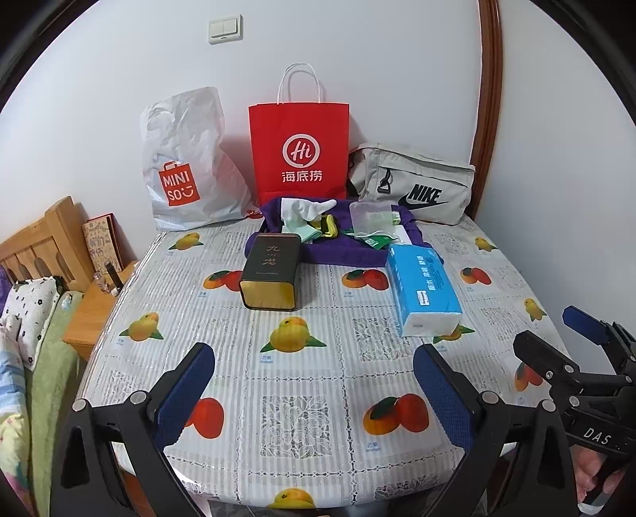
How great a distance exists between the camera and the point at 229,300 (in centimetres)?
38.2

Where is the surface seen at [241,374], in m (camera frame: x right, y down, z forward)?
(-0.093, 0.124, 0.286)

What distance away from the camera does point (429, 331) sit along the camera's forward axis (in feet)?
1.062

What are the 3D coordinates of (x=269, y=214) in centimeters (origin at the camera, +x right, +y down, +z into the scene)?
(-9.9, -13.8, 52.2)

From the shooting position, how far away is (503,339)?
12.44 inches

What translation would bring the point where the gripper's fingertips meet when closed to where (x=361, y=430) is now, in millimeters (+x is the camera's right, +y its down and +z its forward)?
(55, 140, 105)

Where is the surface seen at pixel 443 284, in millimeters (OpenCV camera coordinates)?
(195, 12, 333)

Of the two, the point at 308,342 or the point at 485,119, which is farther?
the point at 485,119

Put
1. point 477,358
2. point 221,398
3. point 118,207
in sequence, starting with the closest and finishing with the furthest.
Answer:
1. point 221,398
2. point 477,358
3. point 118,207

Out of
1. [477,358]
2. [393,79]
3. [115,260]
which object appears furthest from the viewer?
[115,260]

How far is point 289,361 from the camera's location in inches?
12.00

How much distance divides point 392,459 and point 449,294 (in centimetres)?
23.8

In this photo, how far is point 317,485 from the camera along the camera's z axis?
0.186m

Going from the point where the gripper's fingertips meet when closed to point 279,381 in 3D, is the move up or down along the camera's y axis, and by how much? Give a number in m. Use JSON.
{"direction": "down", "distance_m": 0.096}

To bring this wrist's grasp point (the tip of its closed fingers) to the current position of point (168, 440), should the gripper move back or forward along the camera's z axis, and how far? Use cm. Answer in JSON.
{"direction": "back", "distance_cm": 7.2}

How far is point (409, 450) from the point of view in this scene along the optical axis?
0.211 metres

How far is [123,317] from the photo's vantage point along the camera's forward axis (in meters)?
0.336

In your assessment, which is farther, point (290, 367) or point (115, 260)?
point (115, 260)

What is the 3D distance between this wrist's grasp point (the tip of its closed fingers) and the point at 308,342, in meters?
0.206

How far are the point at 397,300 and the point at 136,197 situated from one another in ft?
2.643

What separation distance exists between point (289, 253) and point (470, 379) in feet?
1.092

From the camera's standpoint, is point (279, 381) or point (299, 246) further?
point (299, 246)

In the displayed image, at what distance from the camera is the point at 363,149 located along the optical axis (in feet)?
1.781

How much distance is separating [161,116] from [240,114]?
9.81 inches

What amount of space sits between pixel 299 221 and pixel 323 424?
0.369 metres

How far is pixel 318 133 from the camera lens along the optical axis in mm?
489

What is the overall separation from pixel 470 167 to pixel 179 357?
2.560ft
